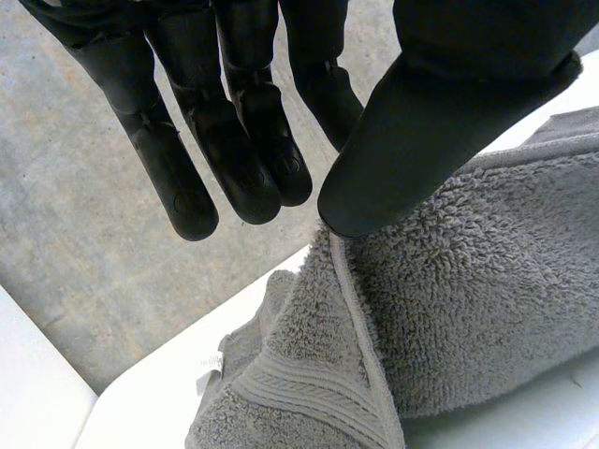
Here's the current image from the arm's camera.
(1) Is the surface at [25, 380] more than 30 inches from where the picture was taken?
A) Yes
B) No
Solution: B
(2) Is the surface at [106, 376] more than 17 inches from where the picture was taken?
A) No
B) Yes
Solution: B
(3) Is the surface at [163, 402] more than 7 inches from where the picture was taken?
A) Yes
B) No
Solution: A
(4) Is the surface at [20, 31] more than 40 inches from where the picture was taken?
A) No
B) Yes
Solution: A
(5) Is the surface at [139, 425] more than 20 inches from where the picture was taken?
A) No
B) Yes
Solution: A
(6) Is the surface at [386, 33] more than 60 inches from where the picture was taken?
A) Yes
B) No
Solution: B
(7) Give me the range from the camera to the surface at [102, 412].
A) 20.2 inches
B) 37.7 inches
Solution: A
